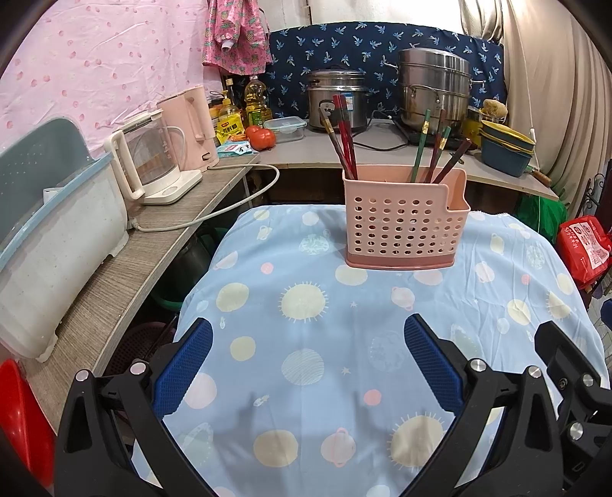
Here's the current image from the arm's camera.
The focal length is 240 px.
The range from the camera to the pink perforated utensil holder @ (x=405, y=221) is two hundred ninety-nine millimetres.
From the lens, point (x=397, y=411) is about one hundred ninety-five millimetres away.
Relative to the camera, point (x=484, y=267) sits at a depth of three hundred twenty millimetres.
Point (x=246, y=246) is at a depth of four hundred three millimetres.
By my estimate, the blue patterned cloth @ (x=306, y=344) is two hundred seventy-four millimetres from the camera.
